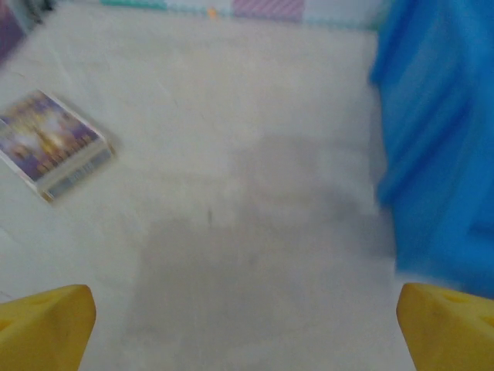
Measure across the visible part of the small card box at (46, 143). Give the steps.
Real size ~ 6.2 cm
Edge pixels: (17, 174), (76, 113)
Size in the image = sqrt((76 - 17)**2 + (174 - 113)**2) = 85 px
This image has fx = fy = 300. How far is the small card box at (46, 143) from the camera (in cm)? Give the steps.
Depth = focal length * real size / size in the image = 300 * 6.2 / 85 = 21.9 cm
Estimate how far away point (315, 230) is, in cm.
20.8
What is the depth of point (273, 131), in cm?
25.7
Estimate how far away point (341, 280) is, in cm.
19.0
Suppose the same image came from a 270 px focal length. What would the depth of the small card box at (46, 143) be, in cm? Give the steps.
Depth = focal length * real size / size in the image = 270 * 6.2 / 85 = 19.7 cm
